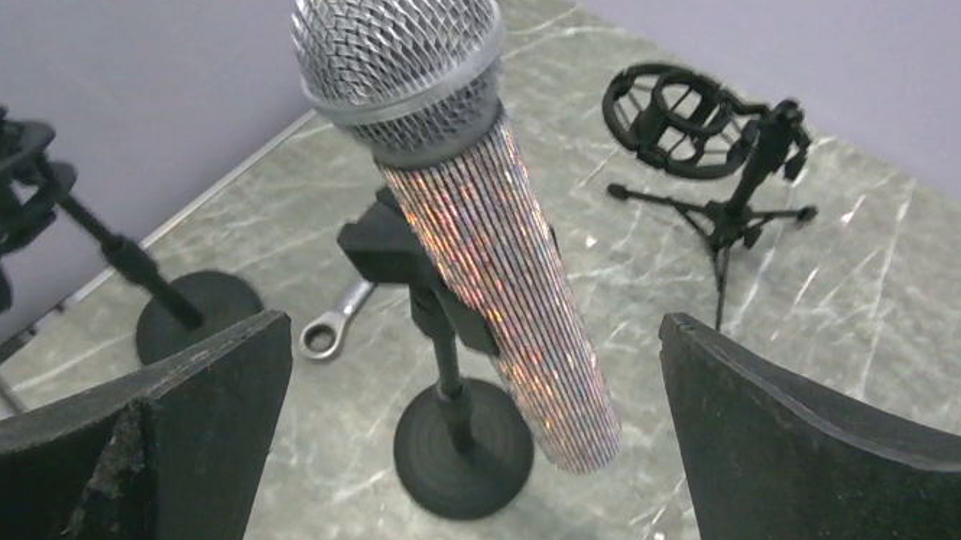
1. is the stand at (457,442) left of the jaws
Yes
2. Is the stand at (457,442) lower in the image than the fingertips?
Yes
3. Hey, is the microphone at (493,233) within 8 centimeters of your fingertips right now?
Yes
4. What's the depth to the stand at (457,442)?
46.1 centimeters
